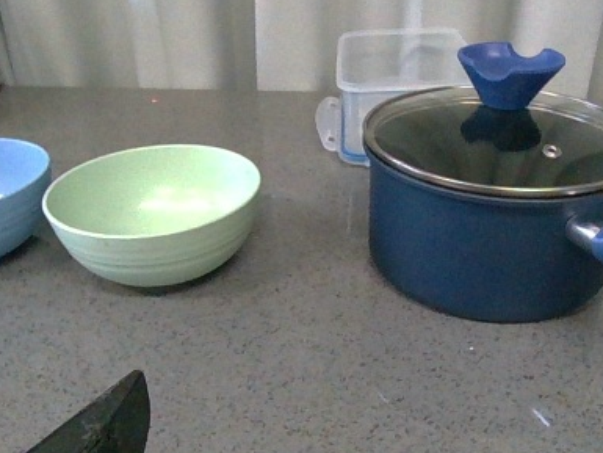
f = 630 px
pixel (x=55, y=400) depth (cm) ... 31.6
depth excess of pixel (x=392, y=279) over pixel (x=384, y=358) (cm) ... 5.5
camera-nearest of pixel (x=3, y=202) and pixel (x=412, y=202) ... pixel (x=412, y=202)
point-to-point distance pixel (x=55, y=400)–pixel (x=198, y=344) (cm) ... 7.7
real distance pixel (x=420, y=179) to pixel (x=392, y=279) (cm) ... 8.3
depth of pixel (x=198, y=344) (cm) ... 35.0
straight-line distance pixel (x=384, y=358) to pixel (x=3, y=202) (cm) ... 25.2
